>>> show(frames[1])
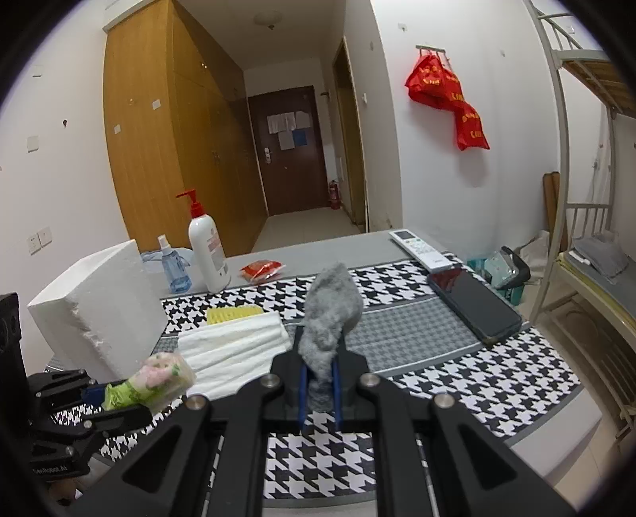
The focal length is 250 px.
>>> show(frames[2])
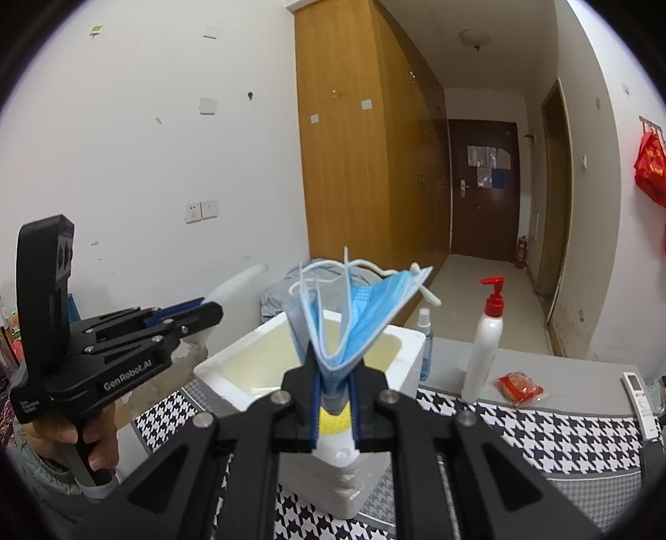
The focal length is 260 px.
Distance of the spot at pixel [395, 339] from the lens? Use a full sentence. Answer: The range from the camera to the spot at pixel [395, 339] is 26.0 cm.
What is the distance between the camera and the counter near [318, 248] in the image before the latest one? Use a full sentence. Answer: The camera is separated from the counter near [318, 248] in the image before the latest one by 55.6 cm.
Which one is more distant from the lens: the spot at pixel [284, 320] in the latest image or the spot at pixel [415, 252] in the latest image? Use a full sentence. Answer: For the spot at pixel [284, 320] in the latest image versus the spot at pixel [415, 252] in the latest image, the deeper object is the spot at pixel [415, 252] in the latest image.
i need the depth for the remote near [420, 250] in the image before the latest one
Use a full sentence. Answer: The picture puts the remote near [420, 250] in the image before the latest one at a depth of 43.4 cm.
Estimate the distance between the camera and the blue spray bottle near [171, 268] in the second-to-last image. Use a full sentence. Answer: Along the camera's viewing axis, the blue spray bottle near [171, 268] in the second-to-last image is 44.6 cm out.
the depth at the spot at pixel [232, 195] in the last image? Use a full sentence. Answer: The distance between the lens and the spot at pixel [232, 195] in the last image is 117.0 cm.
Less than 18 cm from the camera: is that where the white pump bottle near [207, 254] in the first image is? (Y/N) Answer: N
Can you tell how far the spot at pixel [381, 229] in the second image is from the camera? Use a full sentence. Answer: Along the camera's viewing axis, the spot at pixel [381, 229] in the second image is 142.2 cm out.
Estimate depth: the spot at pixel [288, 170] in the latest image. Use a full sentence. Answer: Measured from the camera, the spot at pixel [288, 170] in the latest image is 145.8 cm away.
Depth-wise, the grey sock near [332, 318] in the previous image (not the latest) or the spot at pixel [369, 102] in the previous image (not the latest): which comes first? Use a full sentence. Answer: In the comparison between the grey sock near [332, 318] in the previous image (not the latest) and the spot at pixel [369, 102] in the previous image (not the latest), the closer to the camera is the grey sock near [332, 318] in the previous image (not the latest).
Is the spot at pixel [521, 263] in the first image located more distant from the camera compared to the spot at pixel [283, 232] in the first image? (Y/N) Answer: N
